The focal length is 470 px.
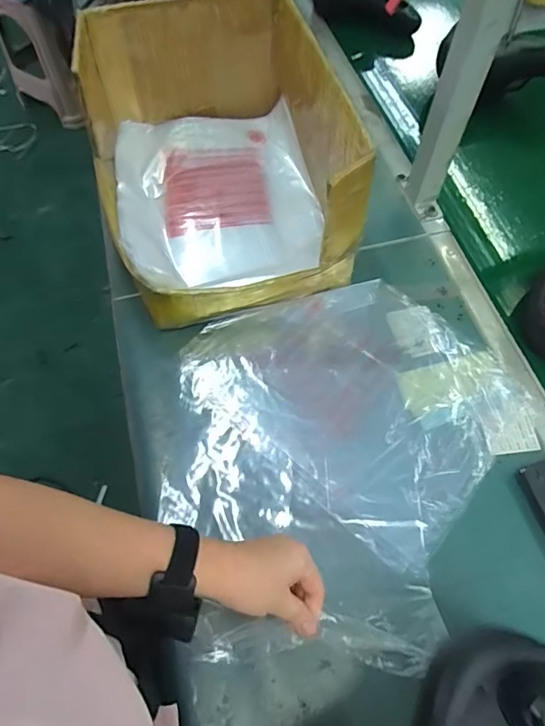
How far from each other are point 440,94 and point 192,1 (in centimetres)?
38.6

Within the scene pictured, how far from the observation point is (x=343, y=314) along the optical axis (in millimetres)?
680

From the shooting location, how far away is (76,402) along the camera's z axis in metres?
1.44

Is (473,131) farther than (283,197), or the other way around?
(473,131)

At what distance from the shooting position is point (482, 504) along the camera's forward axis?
557 mm

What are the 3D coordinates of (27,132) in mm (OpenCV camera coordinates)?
(-868, -819, 1681)

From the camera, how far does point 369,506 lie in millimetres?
555

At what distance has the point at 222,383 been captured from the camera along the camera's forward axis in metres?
0.63

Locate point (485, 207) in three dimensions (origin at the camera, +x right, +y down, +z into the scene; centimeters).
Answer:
(36.4, -26.5, 79.6)

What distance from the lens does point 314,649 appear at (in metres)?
0.49

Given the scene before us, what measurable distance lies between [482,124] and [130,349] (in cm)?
83.1

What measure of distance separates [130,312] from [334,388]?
32.0 centimetres

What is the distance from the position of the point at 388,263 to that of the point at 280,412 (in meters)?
0.29

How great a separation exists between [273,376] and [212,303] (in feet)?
0.42

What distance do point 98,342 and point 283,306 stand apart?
0.96 meters

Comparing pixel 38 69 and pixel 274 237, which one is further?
pixel 38 69

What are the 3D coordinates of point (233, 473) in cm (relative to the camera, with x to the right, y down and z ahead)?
(-4.6, 13.4, 57.7)

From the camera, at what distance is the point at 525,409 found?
23.81 inches

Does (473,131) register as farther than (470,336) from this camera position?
Yes

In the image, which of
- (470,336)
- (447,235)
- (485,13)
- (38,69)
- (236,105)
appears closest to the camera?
(485,13)

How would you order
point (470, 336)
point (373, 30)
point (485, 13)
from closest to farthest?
1. point (485, 13)
2. point (470, 336)
3. point (373, 30)

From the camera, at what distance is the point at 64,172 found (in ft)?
5.46

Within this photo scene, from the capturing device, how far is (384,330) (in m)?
0.67
